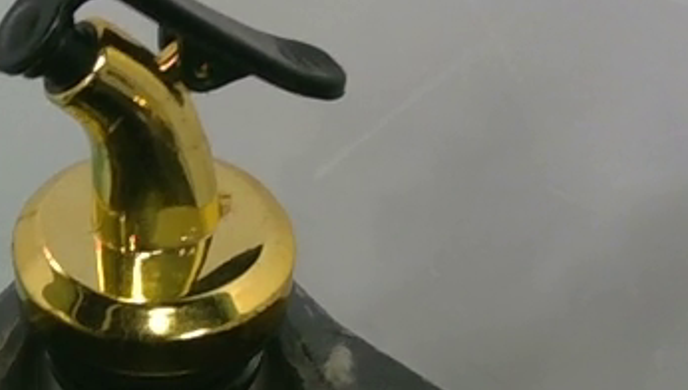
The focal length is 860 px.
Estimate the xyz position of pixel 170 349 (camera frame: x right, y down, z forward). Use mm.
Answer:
(-21, 19, 103)

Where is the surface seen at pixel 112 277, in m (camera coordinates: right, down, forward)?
(-0.029, 0.010, 0.105)

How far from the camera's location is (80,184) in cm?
11.2

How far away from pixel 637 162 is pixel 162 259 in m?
0.192

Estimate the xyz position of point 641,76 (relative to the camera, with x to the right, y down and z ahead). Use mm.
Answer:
(78, -32, 254)

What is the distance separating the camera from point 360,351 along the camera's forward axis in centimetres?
10.3

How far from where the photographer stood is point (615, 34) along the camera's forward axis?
0.251 metres

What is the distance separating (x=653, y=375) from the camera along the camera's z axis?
302 millimetres

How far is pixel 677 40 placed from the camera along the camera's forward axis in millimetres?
246

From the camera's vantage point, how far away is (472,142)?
0.939ft

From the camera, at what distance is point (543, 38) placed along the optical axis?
10.22 inches

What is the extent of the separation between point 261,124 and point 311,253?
0.057 meters

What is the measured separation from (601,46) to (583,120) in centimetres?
2.3

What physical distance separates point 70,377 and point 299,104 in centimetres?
20.6

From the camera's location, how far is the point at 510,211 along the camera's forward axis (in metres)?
0.294

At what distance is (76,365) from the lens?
0.107m
